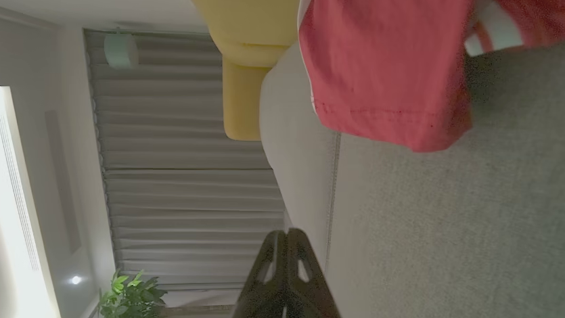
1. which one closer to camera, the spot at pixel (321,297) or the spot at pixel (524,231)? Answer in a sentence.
Looking at the spot at pixel (321,297) and the spot at pixel (524,231), what sits nearer the lens is the spot at pixel (321,297).
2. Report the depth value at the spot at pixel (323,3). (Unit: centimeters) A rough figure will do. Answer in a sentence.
The camera is separated from the spot at pixel (323,3) by 23 cm.
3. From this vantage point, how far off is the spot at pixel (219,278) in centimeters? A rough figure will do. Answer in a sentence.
The estimated depth of the spot at pixel (219,278) from the camera is 406 cm.
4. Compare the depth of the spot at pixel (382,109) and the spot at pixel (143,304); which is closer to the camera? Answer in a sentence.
For the spot at pixel (382,109) versus the spot at pixel (143,304), closer to the camera is the spot at pixel (382,109).
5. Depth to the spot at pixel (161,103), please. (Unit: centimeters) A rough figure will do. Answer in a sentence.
The spot at pixel (161,103) is at a depth of 368 cm.
